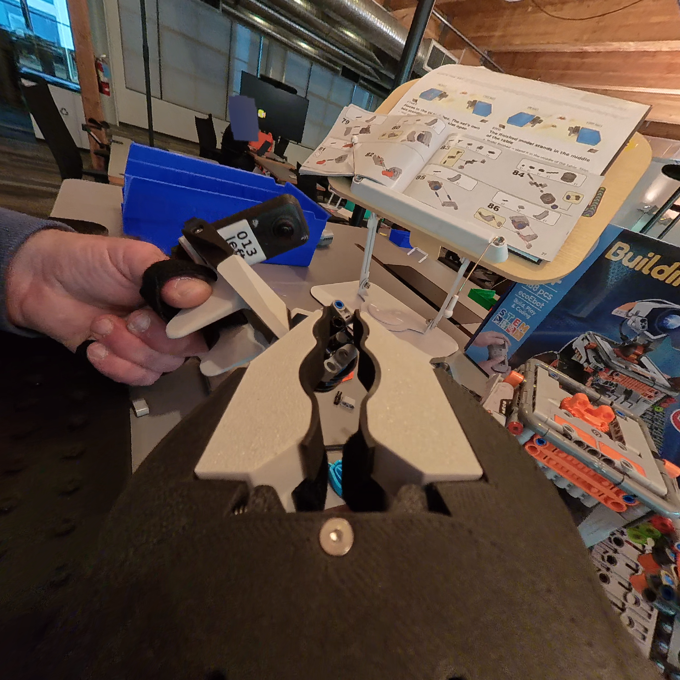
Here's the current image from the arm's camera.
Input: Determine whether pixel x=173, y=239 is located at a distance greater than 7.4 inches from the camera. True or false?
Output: true
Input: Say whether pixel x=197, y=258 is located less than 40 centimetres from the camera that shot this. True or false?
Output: true
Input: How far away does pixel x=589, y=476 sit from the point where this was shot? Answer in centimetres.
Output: 16.7 centimetres.
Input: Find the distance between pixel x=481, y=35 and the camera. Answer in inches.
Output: Close to 169.9 inches.
